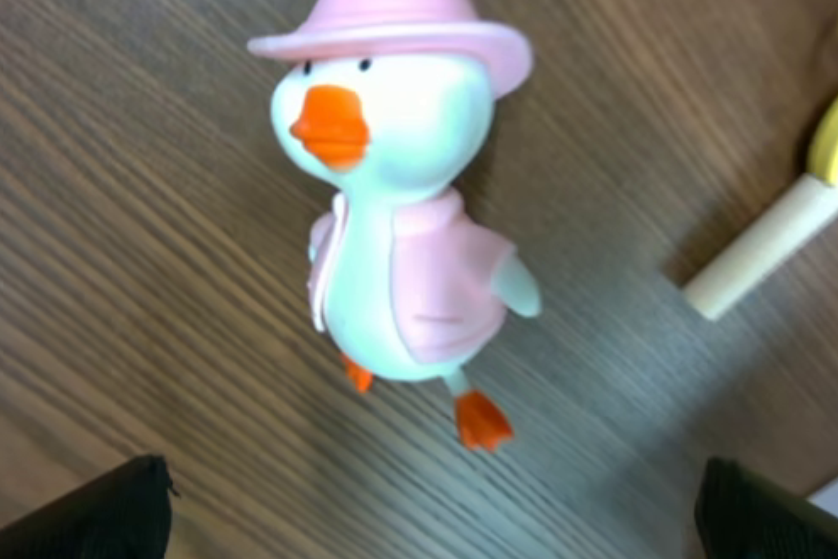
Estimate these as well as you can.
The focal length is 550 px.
Prompt: The pale wooden handle width?
Response: 1.4 centimeters

Prompt: How far is the pale wooden handle from where the picture was taken?
Response: 16.5 centimeters

